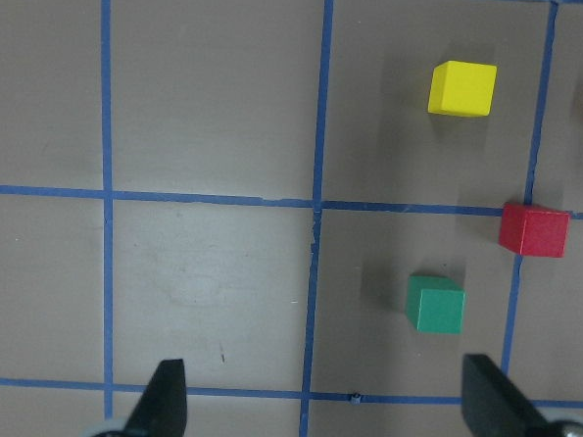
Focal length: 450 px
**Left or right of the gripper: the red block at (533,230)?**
Right

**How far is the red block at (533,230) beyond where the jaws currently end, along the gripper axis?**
31.8 cm

